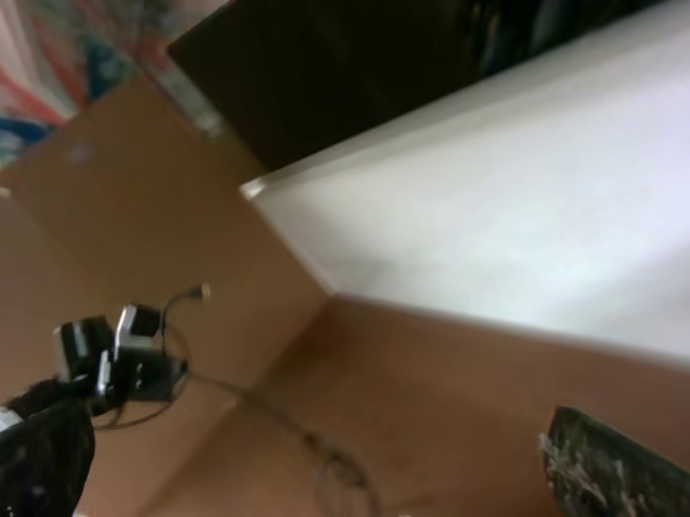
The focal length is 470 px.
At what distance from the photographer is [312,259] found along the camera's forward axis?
124.1cm

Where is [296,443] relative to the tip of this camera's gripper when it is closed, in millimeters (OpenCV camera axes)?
(-91, 326, 813)

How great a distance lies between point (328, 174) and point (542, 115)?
444 millimetres

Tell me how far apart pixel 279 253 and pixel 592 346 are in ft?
2.61

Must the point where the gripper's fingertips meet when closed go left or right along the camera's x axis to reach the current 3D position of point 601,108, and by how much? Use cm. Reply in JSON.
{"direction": "right", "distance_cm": 22.5}

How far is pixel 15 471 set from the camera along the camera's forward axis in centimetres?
7.0

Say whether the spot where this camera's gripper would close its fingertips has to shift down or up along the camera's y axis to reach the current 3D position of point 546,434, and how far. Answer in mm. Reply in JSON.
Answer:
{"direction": "down", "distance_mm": 191}

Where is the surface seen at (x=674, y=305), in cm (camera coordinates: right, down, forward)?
(35.5, 5.0, 51.6)

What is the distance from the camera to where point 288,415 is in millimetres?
999

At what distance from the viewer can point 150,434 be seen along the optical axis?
109.3cm

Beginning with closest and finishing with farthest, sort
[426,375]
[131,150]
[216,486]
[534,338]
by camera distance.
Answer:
[534,338] → [426,375] → [216,486] → [131,150]

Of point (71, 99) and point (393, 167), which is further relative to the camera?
point (71, 99)

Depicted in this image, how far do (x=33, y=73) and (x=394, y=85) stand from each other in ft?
6.15

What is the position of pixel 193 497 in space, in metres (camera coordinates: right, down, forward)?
(-0.325, 0.512, 0.978)

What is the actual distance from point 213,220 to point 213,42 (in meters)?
0.45

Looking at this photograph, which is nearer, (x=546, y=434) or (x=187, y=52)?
(x=546, y=434)

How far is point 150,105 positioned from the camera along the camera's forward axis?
1087mm

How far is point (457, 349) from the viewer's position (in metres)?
0.83

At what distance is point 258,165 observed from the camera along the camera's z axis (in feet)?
4.01

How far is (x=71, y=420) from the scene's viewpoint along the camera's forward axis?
0.279 feet

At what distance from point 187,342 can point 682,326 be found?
97.8 centimetres

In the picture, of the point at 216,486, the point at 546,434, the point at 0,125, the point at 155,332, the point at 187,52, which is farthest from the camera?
the point at 0,125

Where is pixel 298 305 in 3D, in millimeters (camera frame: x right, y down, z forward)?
(-130, 128, 1275)

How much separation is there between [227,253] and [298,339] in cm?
29.4

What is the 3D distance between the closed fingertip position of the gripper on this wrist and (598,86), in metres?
0.41

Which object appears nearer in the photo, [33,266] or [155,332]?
[155,332]

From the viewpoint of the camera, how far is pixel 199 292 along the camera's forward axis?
115.5 cm
